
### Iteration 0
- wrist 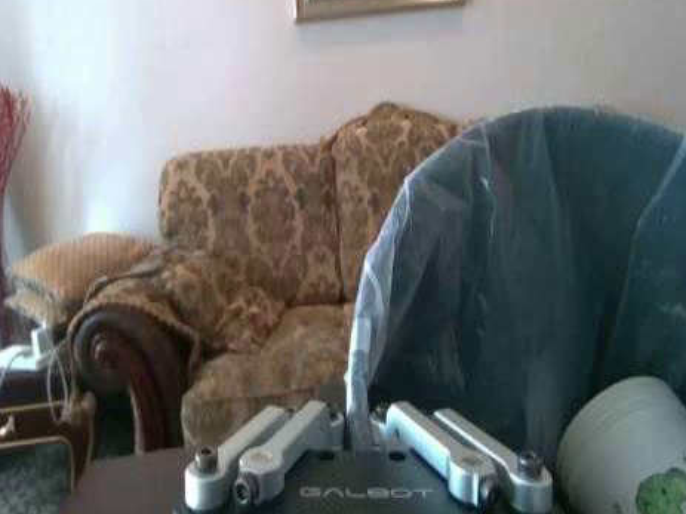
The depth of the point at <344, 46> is 224.9 cm.
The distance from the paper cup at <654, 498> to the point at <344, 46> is 219.0 cm.
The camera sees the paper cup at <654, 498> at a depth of 22.7 cm.
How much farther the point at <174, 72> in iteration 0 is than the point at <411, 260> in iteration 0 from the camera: 199.9 cm.

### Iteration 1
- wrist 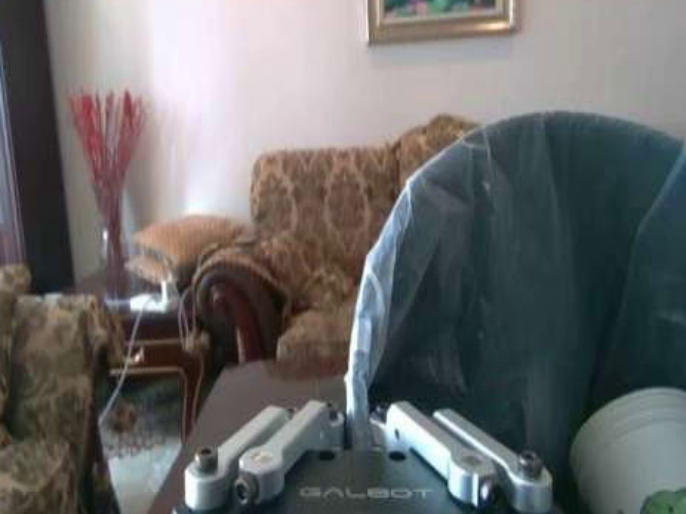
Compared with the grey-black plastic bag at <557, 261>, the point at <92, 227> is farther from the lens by 254.6 cm.
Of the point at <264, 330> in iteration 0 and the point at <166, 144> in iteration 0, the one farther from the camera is the point at <166, 144> in iteration 0.
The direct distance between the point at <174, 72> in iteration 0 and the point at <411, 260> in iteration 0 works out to 225.7 cm.

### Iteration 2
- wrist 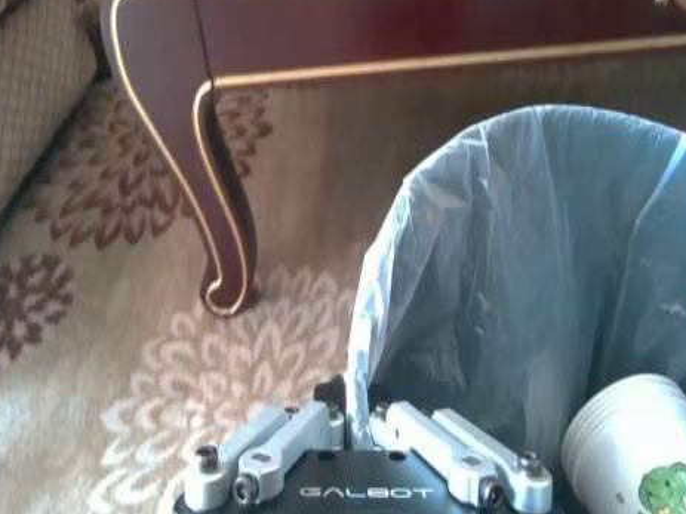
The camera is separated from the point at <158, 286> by 84.3 cm.
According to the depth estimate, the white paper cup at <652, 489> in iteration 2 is 22.9 cm from the camera.
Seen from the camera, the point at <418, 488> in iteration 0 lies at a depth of 13.8 cm.
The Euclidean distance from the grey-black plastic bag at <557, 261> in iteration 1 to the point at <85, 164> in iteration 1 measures 300.7 cm.
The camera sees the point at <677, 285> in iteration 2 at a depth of 24.0 cm.
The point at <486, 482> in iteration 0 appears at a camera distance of 13.4 cm.
